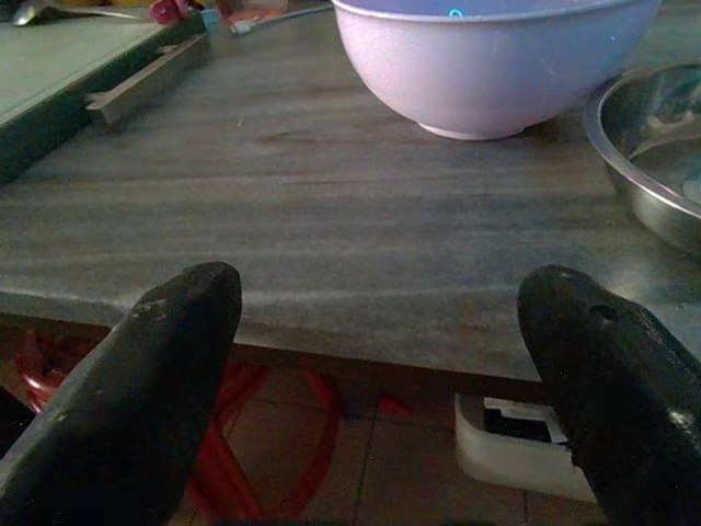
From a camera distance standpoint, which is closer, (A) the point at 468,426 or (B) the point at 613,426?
(B) the point at 613,426

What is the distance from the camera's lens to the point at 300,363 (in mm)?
134

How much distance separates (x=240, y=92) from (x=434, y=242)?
0.593 feet

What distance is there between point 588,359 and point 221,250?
4.89 inches

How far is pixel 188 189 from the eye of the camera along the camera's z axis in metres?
0.193

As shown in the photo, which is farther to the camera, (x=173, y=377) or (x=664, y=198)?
(x=664, y=198)

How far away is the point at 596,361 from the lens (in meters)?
0.070

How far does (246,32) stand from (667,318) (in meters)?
0.366

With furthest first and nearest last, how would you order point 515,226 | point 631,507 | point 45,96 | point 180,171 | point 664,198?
point 45,96, point 180,171, point 515,226, point 664,198, point 631,507

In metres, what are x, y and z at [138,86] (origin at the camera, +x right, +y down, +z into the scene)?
(-0.130, -0.105, 0.265)

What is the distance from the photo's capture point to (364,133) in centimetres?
21.4

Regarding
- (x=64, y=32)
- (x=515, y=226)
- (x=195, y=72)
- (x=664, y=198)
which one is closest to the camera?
(x=664, y=198)

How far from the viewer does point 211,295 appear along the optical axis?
8.3 cm

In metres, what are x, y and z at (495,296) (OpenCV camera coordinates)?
(0.042, 0.010, 0.132)

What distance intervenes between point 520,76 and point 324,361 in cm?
11.8

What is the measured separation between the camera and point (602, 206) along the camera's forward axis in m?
0.155

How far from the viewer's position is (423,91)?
17.1 centimetres

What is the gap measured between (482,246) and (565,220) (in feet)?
0.104

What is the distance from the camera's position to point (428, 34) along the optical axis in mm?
148

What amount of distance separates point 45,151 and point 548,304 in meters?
0.261

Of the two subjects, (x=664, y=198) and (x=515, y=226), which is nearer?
(x=664, y=198)

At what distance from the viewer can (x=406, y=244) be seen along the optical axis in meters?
0.152

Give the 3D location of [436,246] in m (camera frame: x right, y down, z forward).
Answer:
(0.027, -0.005, 0.150)
